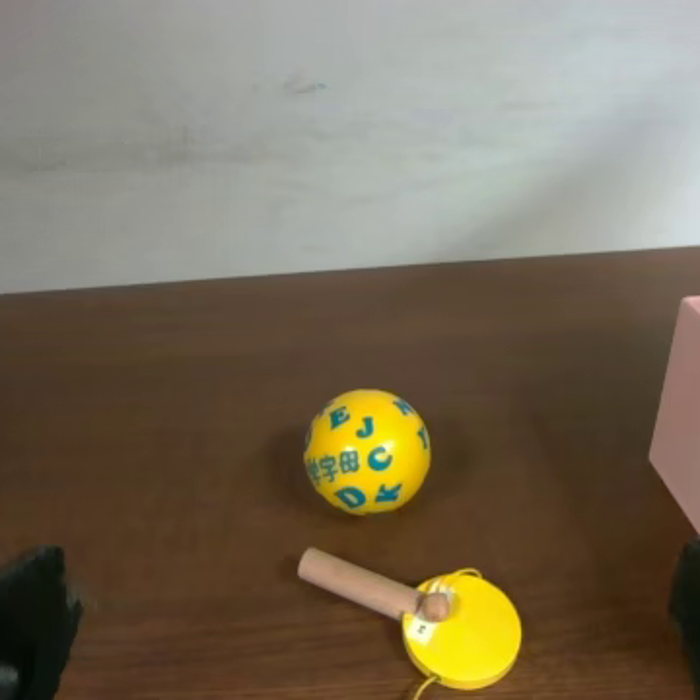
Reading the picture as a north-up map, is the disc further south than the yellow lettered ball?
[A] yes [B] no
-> A
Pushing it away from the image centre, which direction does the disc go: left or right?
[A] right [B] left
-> A
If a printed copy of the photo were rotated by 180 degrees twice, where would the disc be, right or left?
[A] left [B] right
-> B
